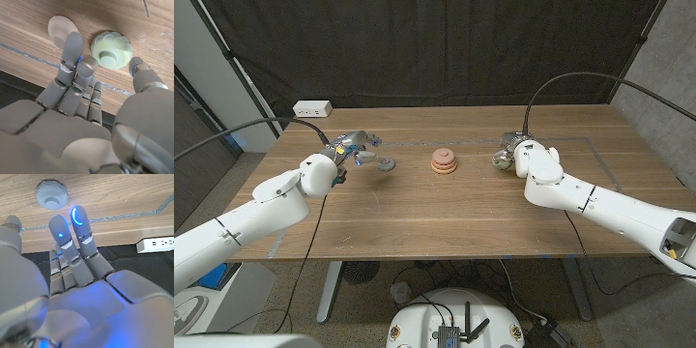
Please report the distance between the lens and the spot at column 154, row 203. (Unit: cm) 28.7 centimeters.
How far is the spot at column 143, row 258 away from the spot at column 159, row 225 in cm? 19.7 centimeters.
i need the depth for the spot at column 159, row 225
(Unit: cm) 41.3 centimeters.
If I'm looking through this camera, how far away is the spot at column 44, row 213 in cm? 25.9 centimeters.
distance from camera to the spot at column 47, row 267 in cm? 56.1 centimeters.
Range to the spot at column 1, row 180 in cm? 16.3 centimeters.
What distance is the spot at column 143, row 258 from the camera at in cm? 58.1 centimeters.
